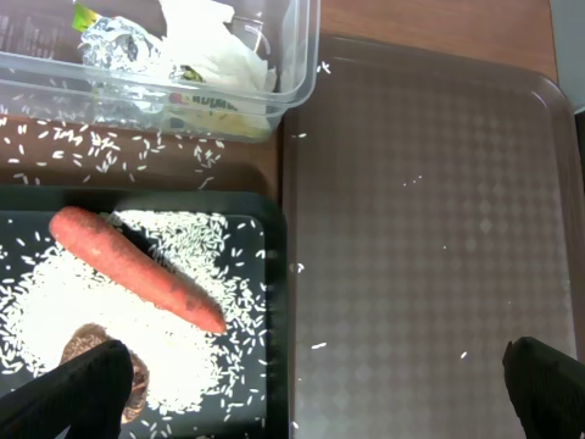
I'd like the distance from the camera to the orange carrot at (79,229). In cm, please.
25.0 cm
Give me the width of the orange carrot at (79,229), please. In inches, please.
1.0 in
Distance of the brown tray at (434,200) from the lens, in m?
0.356 m
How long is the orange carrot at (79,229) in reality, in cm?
13.4 cm
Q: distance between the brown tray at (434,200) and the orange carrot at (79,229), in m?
0.278 m
